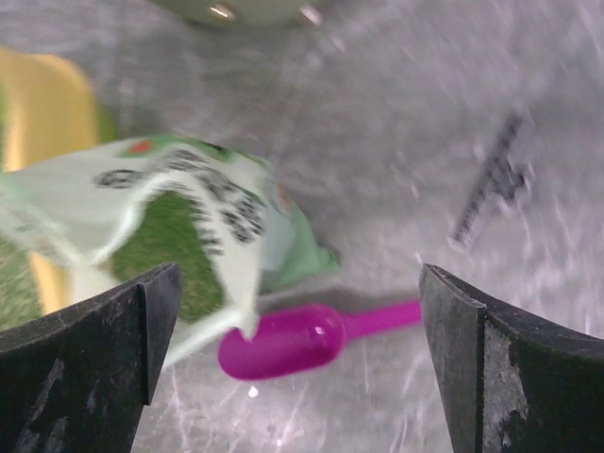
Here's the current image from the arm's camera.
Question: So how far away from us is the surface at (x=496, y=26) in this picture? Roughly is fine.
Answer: ~17 inches

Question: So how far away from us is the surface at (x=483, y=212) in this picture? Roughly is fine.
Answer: ~16 inches

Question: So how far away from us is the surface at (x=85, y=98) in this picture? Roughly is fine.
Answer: ~16 inches

